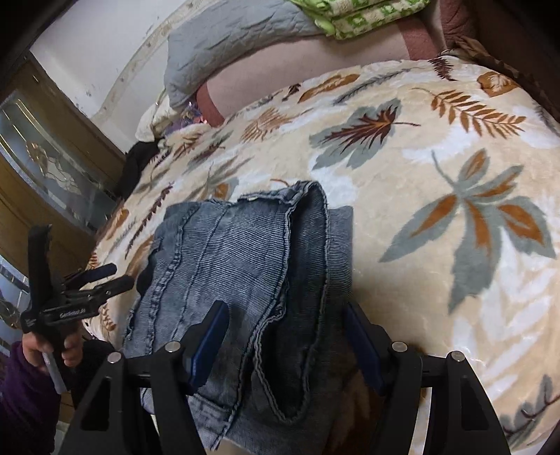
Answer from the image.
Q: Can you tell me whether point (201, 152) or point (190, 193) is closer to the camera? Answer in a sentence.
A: Of point (201, 152) and point (190, 193), the shallower in depth is point (190, 193).
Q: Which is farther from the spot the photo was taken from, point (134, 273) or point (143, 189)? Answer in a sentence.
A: Comparing point (143, 189) and point (134, 273), the more distant object is point (143, 189).
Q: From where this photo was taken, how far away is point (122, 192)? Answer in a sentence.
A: The image puts point (122, 192) at a depth of 72.7 cm.
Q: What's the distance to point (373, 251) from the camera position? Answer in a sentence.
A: Point (373, 251) has a depth from the camera of 14.9 cm.
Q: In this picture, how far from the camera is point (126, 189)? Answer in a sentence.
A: The distance between the camera and point (126, 189) comes out to 72.4 cm.
